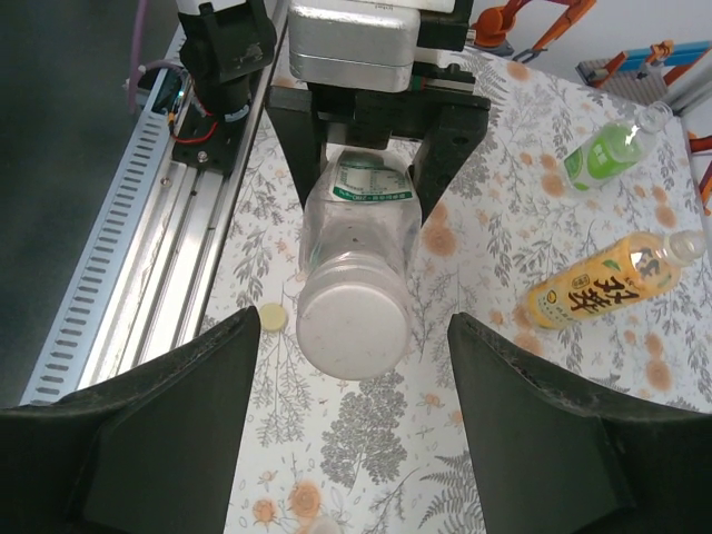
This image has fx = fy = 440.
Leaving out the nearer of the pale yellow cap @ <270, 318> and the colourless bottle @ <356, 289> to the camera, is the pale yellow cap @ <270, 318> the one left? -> Yes.
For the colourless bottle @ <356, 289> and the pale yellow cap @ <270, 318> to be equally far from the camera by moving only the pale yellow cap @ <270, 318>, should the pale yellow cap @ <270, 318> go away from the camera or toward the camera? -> Toward the camera.
